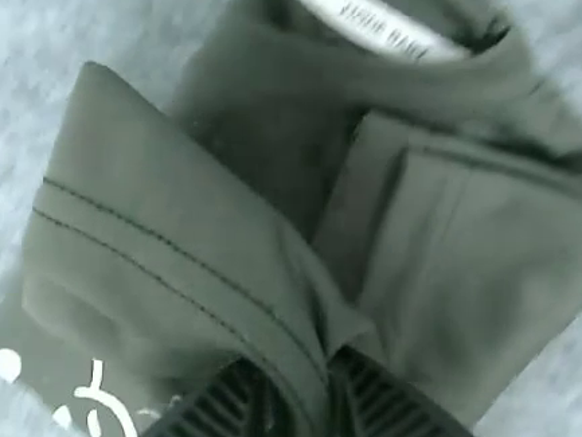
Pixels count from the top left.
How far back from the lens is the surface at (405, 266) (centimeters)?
16.8 centimeters from the camera.

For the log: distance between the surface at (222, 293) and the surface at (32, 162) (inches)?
~4.9 inches

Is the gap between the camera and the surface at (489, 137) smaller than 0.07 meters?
No

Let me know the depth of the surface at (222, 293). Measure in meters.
I'd say 0.116 meters.

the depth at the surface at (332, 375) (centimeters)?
About 12.0 centimeters.

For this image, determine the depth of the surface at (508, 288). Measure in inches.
About 6.3 inches.

